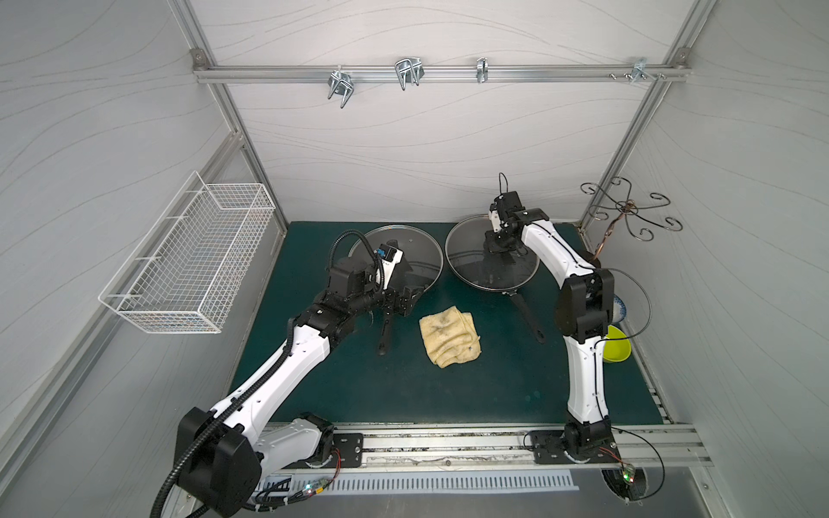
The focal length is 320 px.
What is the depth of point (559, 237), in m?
0.68
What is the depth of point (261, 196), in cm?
76.7
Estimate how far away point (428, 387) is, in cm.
84.6
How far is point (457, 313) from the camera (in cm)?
97.3
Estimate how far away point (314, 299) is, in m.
0.61
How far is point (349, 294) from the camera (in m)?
0.60
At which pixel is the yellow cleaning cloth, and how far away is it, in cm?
(450, 336), 92.3 cm
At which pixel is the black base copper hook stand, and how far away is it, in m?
(622, 205), 0.844 m
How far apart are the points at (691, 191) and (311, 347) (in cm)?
95.4
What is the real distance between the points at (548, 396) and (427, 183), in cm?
76.9
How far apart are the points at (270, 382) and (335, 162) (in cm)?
77.5
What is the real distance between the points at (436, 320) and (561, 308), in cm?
42.6
